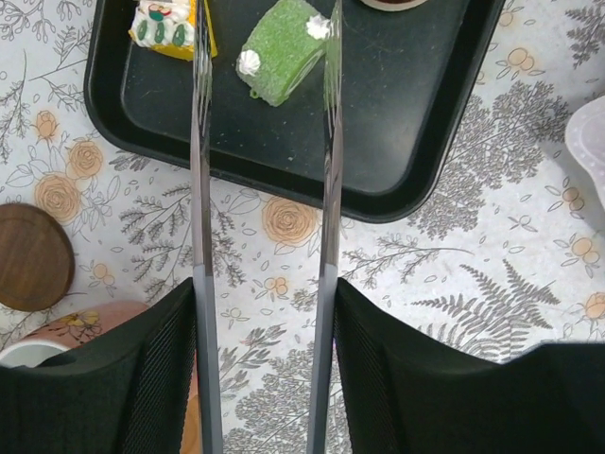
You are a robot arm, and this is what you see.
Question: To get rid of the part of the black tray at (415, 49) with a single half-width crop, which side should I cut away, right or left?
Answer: right

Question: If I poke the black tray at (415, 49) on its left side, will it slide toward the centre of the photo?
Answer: no

